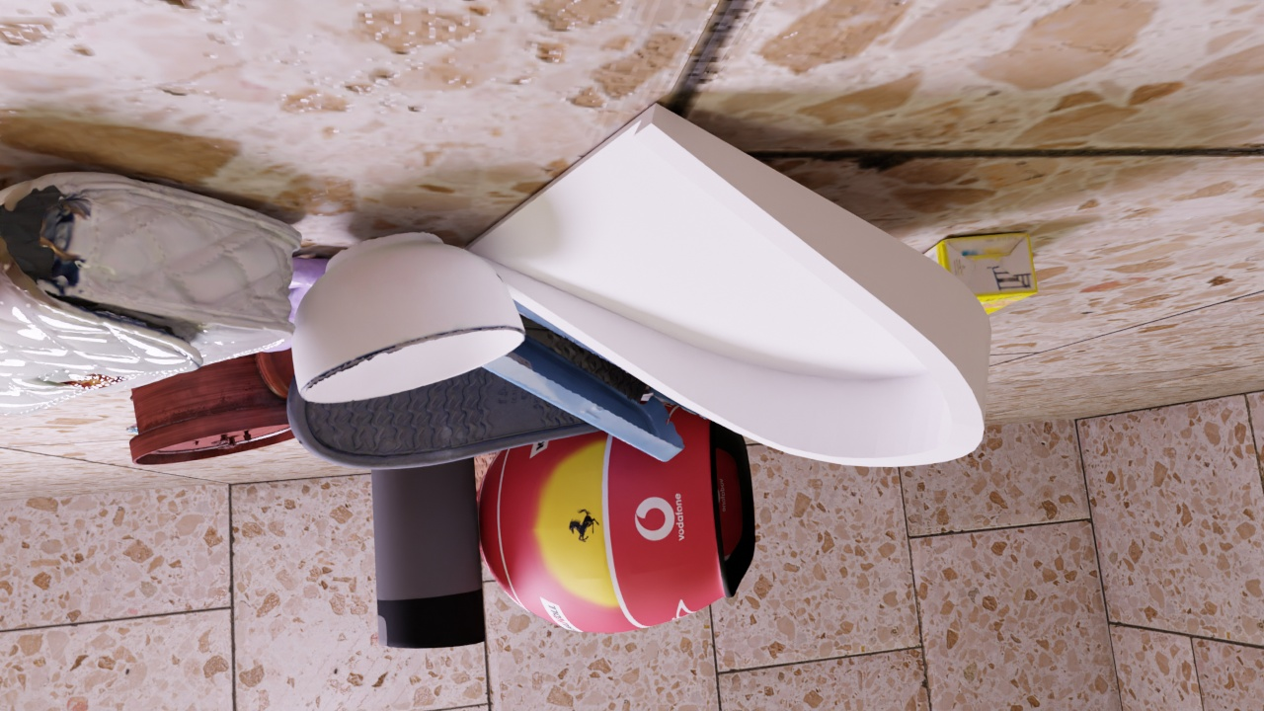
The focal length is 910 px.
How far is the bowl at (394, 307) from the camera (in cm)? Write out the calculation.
Opposite edges: (293, 370), (522, 317)
Real size across the line of sight ≈ 11.8 cm
Size in pixels = √((522 − 293)² + (370 − 317)²) = 235 px
Depth = focal length × real size ÷ size in pixels = 910 × 11.8 ÷ 235 = 45.7 cm
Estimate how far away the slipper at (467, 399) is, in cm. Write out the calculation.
Opposite edges: (297, 440), (621, 369)
Real size across the line of sight ≈ 23.3 cm
Size in pixels = √((621 − 297)² + (440 − 369)²) = 332 px
Depth = focal length × real size ÷ size in pixels = 910 × 23.3 ÷ 332 = 63.9 cm
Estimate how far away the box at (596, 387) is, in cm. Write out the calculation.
Opposite edges: (503, 355), (683, 449)
Real size across the line of sight ≈ 13.4 cm
Size in pixels = √((683 − 503)² + (449 − 355)²) = 203 px
Depth = focal length × real size ÷ size in pixels = 910 × 13.4 ÷ 203 = 60.1 cm
